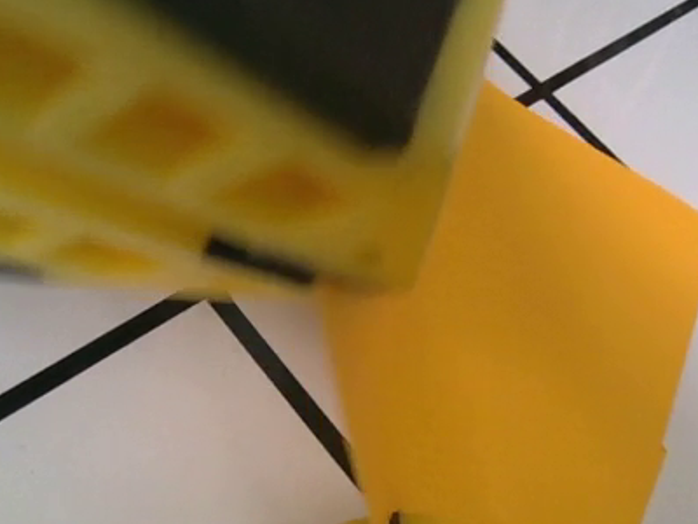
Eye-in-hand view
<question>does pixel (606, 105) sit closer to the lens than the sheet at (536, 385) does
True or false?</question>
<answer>false</answer>
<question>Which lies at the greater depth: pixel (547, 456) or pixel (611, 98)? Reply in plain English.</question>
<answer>I think pixel (611, 98).</answer>
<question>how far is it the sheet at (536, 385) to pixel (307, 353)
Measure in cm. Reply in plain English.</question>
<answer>Around 4.4 cm.</answer>
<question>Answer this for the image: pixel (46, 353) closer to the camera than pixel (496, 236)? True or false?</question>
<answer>true</answer>
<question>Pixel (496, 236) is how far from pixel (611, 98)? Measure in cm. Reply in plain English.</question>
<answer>I'd say 6.4 cm.</answer>
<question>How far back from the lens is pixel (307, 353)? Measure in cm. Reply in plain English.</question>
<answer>Somewhere near 12.6 cm.</answer>
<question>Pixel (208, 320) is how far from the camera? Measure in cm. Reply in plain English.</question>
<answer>I'd say 12.5 cm.</answer>
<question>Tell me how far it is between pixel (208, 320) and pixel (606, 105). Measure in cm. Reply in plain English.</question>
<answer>Around 11.7 cm.</answer>
